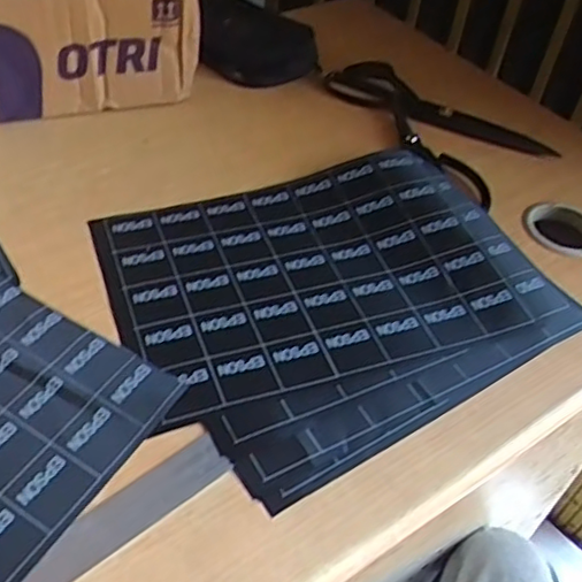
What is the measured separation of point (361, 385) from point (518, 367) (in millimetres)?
115

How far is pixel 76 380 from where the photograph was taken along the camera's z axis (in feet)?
1.467

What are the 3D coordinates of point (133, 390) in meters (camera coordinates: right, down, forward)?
(-0.102, 0.064, 0.446)

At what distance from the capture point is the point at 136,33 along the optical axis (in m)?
0.621

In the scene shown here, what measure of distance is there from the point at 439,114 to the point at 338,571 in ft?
1.541

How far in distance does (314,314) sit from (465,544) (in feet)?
1.158

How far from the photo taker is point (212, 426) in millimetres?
432

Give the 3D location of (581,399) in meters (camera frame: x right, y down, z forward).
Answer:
(0.189, 0.070, 0.462)

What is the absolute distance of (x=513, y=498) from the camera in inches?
34.54

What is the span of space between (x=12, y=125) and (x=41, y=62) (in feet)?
0.220

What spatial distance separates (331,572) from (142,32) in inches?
19.15

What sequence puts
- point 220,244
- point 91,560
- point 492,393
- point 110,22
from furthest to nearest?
point 110,22 > point 220,244 > point 492,393 > point 91,560

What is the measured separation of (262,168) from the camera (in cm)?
62.4

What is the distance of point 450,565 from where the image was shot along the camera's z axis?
27.77 inches

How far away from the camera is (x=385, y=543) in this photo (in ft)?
1.328

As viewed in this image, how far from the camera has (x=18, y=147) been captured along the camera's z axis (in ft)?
2.003

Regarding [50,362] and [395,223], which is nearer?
[50,362]

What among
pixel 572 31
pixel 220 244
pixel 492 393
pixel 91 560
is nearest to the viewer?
pixel 91 560

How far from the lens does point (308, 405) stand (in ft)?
1.475

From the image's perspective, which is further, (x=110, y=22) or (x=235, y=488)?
(x=110, y=22)

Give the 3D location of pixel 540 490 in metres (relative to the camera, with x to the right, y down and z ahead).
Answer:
(0.293, 0.234, 0.839)

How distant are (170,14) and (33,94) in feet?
0.489

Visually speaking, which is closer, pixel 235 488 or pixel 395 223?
pixel 235 488
